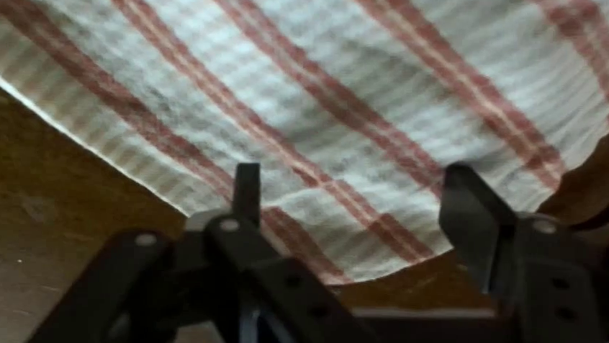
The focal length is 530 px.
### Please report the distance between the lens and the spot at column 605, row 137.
Roughly 19 cm.

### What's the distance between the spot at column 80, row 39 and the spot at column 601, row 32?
Roughly 13 cm.

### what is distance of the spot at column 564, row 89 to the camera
Roughly 14 cm.

